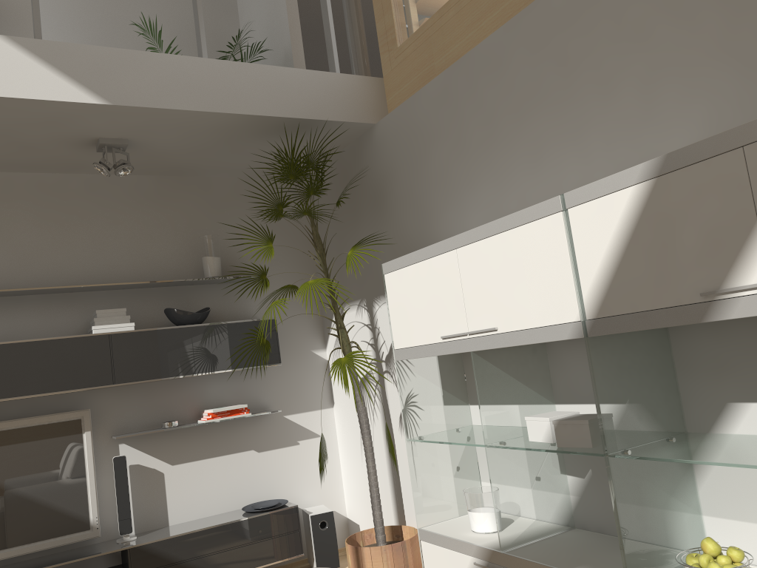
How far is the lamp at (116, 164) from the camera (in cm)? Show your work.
Opposite edges: (93, 165), (132, 165)
Real span ≈ 21.9 cm
Apparent span = 132 - 93 = 39 px
Focal length ≈ 660 px
Distance = focal length × real span / apparent span = 660 × 21.9 / 39 = 370.6 cm
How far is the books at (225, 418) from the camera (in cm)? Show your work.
Opposite edges: (196, 422), (252, 415)
Real span ≈ 35.7 cm
Apparent span = √((252 - 196)² + (422 - 415)²) = 56 px
Distance = focal length × real span / apparent span = 660 × 35.7 / 56 = 420.8 cm
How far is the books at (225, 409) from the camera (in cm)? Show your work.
Opposite edges: (203, 412), (247, 405)
Real span ≈ 28.2 cm
Apparent span = √((247 - 203)² + (412 - 405)²) = 45 px
Distance = focal length × real span / apparent span = 660 × 28.2 / 45 = 413.6 cm
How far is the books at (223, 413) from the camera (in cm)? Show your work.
Opposite edges: (202, 417), (249, 410)
Real span ≈ 30.6 cm
Apparent span = √((249 - 202)² + (417 - 410)²) = 48 px
Distance = focal length × real span / apparent span = 660 × 30.6 / 48 = 420.8 cm
